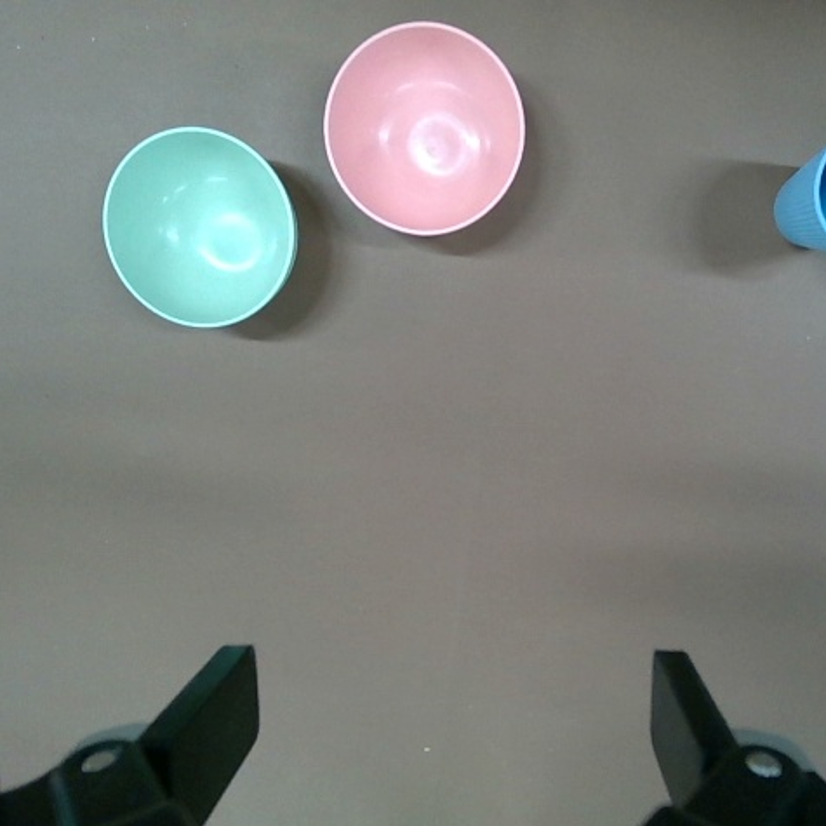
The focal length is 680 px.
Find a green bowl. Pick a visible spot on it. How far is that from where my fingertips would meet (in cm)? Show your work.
Where the fingertips would meet: pixel (460, 665), depth ≈ 16.4 cm
Green bowl: pixel (197, 209), depth ≈ 50.4 cm
Forward = object depth - fingertip depth = 50.4 - 16.4 = 34.0 cm
Right of the fingertips ≈ -22.1 cm
Down from the fingertips ≈ -21.9 cm
Total distance = sqrt(forward^2 + right^2 + down^2) = sqrt(34.0^2 + (-22.1)^2 + (-21.9)^2) = 46.1 cm
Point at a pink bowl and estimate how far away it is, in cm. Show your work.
Position in the image: (425, 113)
Opposite edges: (351, 55), (498, 201)
Size in pixels = sqrt((498 - 351)^2 + (201 - 55)^2) = 207 px
True size ≈ 13.6 cm
Distance from the camera = focal length * true size / size in pixels = 680 * 13.6 / 207 = 44.7 cm
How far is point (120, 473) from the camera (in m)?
0.558
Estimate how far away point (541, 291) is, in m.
0.519
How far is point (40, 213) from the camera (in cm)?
52.2
